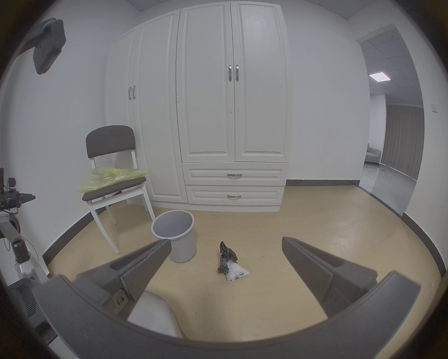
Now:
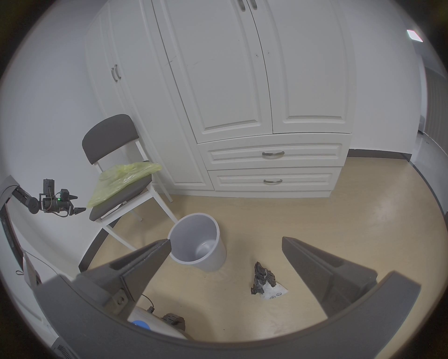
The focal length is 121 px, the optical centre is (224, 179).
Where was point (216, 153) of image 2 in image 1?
[195, 171]
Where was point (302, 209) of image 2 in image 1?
[257, 219]
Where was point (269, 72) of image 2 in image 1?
[236, 123]
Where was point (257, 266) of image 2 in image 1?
[222, 244]
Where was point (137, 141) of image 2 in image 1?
[133, 152]
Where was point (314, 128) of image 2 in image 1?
[262, 159]
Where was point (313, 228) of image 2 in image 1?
[265, 231]
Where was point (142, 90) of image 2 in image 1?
[150, 114]
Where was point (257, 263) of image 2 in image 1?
[221, 242]
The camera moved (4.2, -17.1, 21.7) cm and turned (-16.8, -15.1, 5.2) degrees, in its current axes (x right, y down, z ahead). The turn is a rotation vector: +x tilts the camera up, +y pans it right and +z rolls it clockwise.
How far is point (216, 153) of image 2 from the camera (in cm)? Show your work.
Same point in image 1: (195, 171)
Lens distortion: small
With the camera's turn undone = (195, 171) rotated by (16.8, 15.1, -5.2) degrees = (225, 136)
Shift in y = 136 - 153 = -17 px
Pixels from centre = 136 - 179 = -43 px
Depth = (focal length * move down - pixels from centre * move ahead) / shift = (121 * (-17.1) - (-43) * 21.7) / (-17) = (-2069.1 - (-933.1)) / (-17) = -1136 / (-17) = 66.8 cm
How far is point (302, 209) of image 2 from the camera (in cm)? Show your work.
Same point in image 1: (257, 219)
Lens distortion: too large to triangulate
Depth: about 66.5 cm
